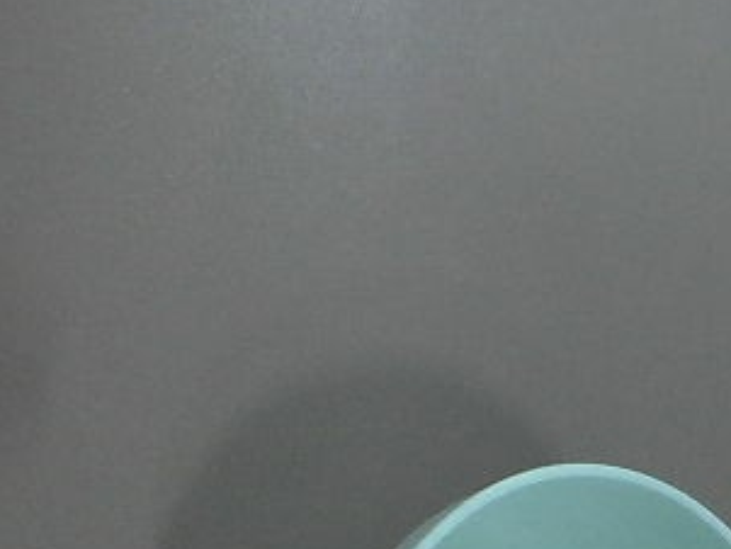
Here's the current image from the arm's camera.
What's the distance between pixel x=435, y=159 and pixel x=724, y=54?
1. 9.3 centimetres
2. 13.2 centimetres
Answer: 2.
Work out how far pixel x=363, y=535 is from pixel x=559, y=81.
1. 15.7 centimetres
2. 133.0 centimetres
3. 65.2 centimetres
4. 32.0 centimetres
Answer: 1.
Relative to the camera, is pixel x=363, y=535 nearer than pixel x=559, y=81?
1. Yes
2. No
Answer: 1.
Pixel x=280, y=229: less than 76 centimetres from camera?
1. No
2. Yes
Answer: 2.
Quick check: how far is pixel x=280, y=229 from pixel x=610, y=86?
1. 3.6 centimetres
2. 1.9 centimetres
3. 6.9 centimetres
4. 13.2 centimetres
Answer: 4.
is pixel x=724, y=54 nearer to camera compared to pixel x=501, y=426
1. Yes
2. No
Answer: 2.
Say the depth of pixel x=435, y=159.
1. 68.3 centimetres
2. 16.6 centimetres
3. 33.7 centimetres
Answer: 3.
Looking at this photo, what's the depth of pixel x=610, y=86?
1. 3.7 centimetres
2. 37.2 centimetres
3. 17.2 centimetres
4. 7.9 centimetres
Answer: 2.
